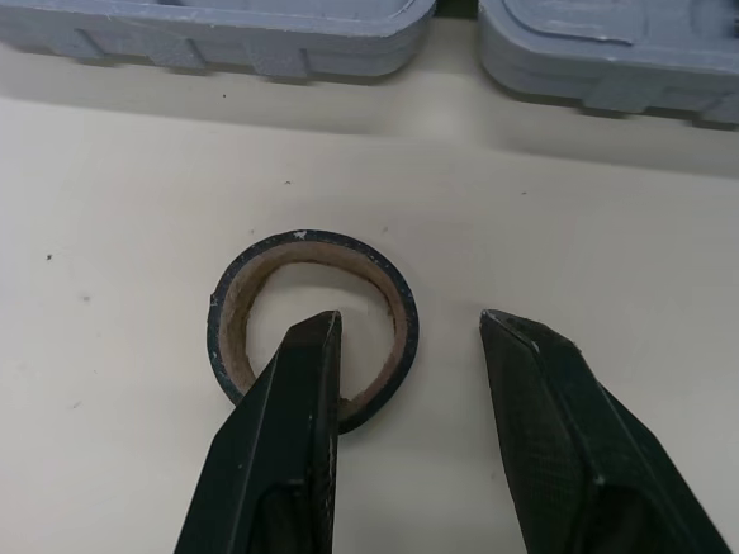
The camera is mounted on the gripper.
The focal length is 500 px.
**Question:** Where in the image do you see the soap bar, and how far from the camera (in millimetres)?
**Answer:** I don't see the soap bar anywhere in the frame.

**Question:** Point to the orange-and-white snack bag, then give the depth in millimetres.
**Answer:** I don't see an orange-and-white snack bag.

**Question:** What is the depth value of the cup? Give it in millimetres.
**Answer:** I don't see the cup anywhere in the frame.

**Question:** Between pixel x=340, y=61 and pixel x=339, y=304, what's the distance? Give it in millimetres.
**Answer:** ~52mm

